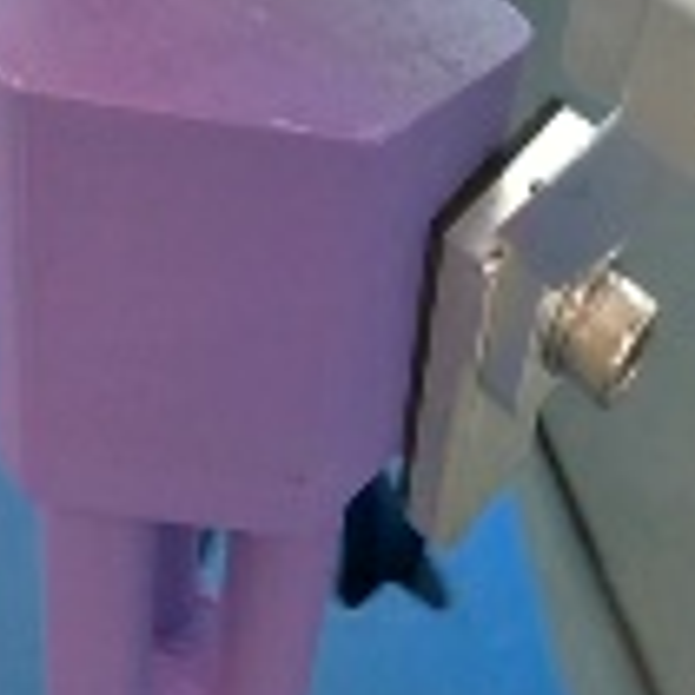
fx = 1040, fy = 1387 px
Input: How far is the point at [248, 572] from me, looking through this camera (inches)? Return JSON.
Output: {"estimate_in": 6}
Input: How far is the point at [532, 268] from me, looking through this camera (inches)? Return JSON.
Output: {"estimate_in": 4}
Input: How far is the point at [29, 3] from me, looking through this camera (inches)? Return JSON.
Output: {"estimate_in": 4}
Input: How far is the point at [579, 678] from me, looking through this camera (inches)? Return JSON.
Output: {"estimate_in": 13}
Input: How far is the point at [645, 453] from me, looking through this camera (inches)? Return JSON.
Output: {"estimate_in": 14}
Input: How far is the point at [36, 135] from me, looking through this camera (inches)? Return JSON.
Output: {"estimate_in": 4}
